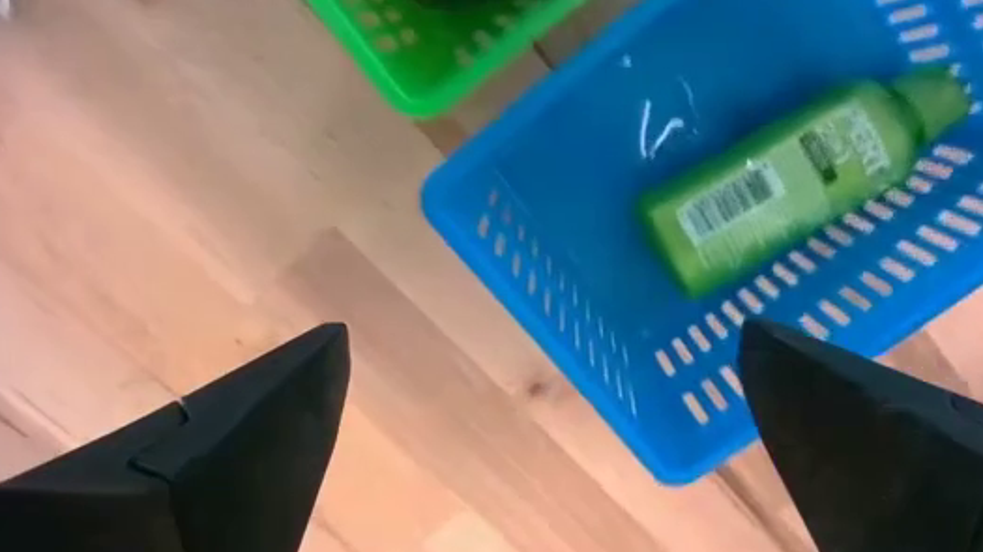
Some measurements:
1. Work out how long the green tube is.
Somewhere around 9.7 cm.
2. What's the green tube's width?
The green tube: about 3.3 cm.
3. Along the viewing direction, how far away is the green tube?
Close to 17.5 cm.
